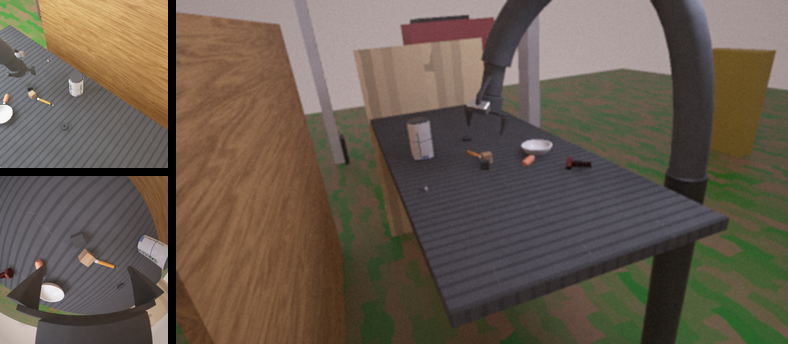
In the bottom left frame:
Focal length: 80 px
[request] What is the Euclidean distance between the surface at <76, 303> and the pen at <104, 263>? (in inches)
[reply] 8.7 in
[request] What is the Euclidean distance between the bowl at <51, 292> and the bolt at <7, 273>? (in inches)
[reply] 6.3 in
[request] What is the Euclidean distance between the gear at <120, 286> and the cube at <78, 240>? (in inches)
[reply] 10.4 in
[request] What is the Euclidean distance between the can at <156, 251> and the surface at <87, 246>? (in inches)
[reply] 7.5 in
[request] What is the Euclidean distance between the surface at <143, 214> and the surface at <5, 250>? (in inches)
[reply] 17.0 in
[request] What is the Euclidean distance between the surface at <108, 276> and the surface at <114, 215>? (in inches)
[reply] 7.5 in
